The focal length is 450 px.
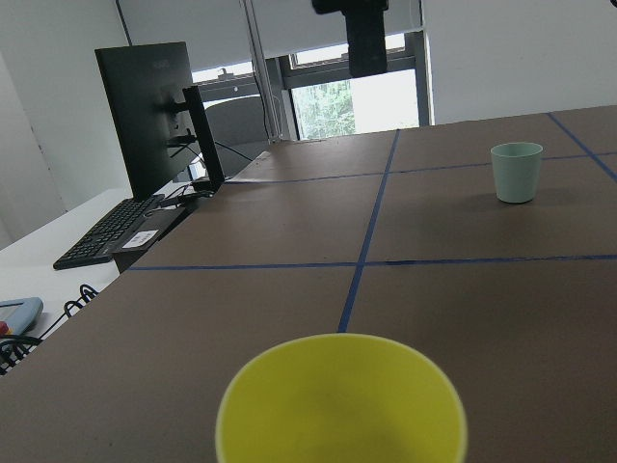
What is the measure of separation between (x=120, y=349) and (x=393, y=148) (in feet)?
2.695

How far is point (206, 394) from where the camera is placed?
45.1cm

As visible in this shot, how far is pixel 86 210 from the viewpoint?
1.457 metres

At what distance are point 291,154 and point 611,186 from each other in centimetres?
76.6

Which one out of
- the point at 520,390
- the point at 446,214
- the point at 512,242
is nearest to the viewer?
the point at 520,390

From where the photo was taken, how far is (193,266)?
72.0 centimetres

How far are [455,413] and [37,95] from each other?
2415 millimetres

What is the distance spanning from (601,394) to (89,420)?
47.3cm

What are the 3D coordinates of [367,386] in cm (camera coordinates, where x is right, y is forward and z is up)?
(2.2, 16.8, -5.7)

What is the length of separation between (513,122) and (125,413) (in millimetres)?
1108

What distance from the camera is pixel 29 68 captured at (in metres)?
2.019

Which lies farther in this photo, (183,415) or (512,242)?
(512,242)

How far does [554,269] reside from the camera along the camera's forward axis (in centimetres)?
54.6

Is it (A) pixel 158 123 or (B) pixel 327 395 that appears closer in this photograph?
(B) pixel 327 395

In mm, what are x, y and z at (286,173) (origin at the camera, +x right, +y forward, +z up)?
(-53, 1096, 147)

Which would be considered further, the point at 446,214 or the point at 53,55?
the point at 53,55

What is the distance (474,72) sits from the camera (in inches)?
88.05

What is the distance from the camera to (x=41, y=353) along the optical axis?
568mm

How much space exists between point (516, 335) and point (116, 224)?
1.087 metres

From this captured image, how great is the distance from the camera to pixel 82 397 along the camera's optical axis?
18.84 inches

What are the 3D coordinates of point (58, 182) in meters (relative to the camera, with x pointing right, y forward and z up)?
(-1.200, 2.143, 0.242)

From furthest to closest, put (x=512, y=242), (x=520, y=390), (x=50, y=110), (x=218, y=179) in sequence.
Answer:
(x=50, y=110) > (x=218, y=179) > (x=512, y=242) > (x=520, y=390)

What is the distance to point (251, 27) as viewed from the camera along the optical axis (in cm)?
127.3
